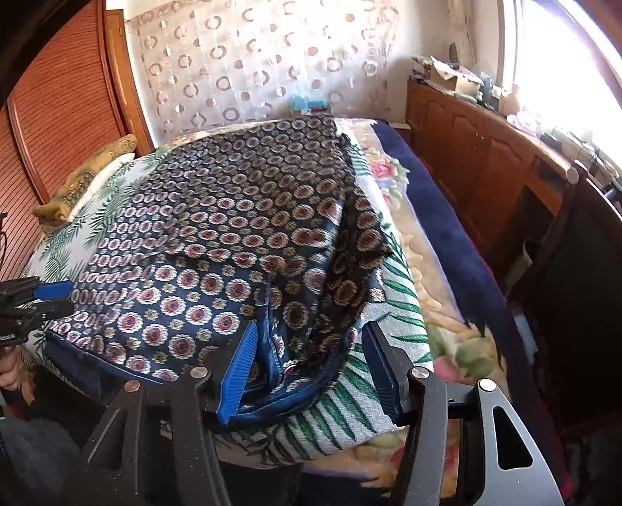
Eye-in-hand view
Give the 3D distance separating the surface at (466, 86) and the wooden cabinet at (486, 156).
It's about 0.595 m.
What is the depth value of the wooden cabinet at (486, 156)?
Its depth is about 0.866 m.
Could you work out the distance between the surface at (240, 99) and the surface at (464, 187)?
They're about 1.815 m apart.
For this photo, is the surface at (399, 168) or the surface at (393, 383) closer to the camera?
The surface at (393, 383) sits closer.
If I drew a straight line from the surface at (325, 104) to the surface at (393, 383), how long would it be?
Close to 2.015 m.
